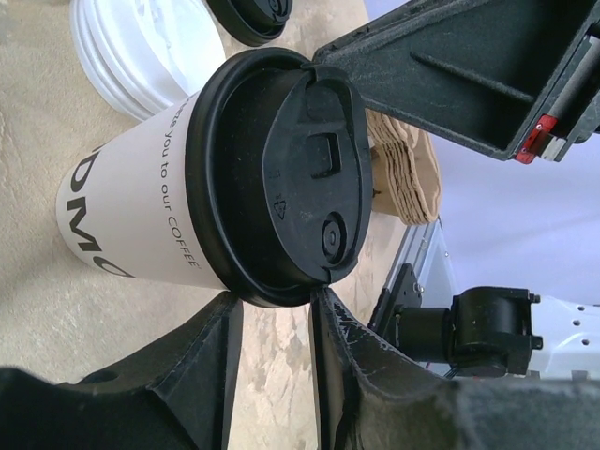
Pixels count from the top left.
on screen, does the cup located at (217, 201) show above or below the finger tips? In the image, the cup located at (217, 201) is above the finger tips.
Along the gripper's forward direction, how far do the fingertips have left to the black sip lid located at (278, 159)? About 0.011 m, forward only.
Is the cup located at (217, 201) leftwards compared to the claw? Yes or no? yes
